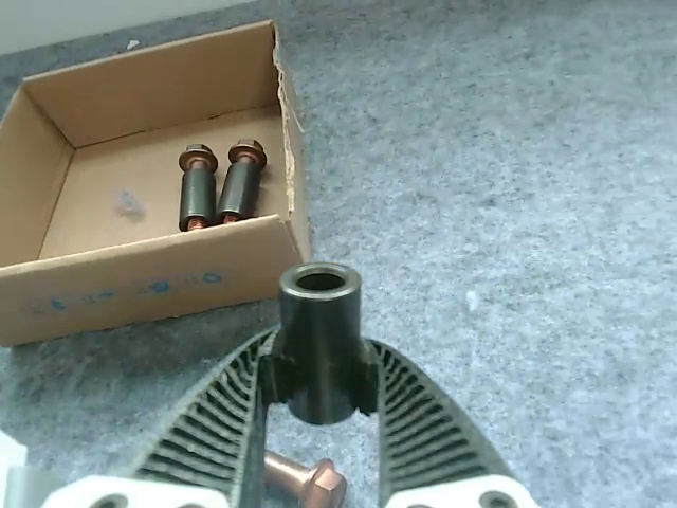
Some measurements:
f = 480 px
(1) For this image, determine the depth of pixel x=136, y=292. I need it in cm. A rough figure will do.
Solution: Around 20 centimeters.
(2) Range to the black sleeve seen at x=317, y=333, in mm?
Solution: Around 100 millimeters.
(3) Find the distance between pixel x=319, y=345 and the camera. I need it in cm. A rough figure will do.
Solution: Around 10 centimeters.
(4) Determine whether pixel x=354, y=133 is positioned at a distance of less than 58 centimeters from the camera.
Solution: Yes.
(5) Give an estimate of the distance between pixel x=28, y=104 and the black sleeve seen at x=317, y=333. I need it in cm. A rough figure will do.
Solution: Around 27 centimeters.
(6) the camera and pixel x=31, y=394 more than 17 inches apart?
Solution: No.
